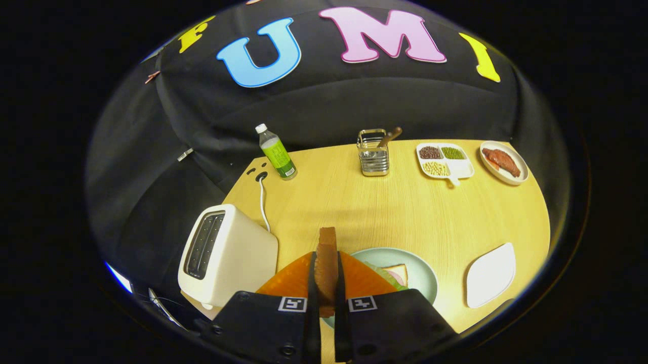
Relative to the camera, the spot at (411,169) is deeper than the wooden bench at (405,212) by 9.1 centimeters.
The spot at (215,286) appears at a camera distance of 14.3 centimeters.
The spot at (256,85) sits 46.4 centimeters from the camera.
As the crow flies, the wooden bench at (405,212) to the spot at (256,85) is 68.6 centimeters.
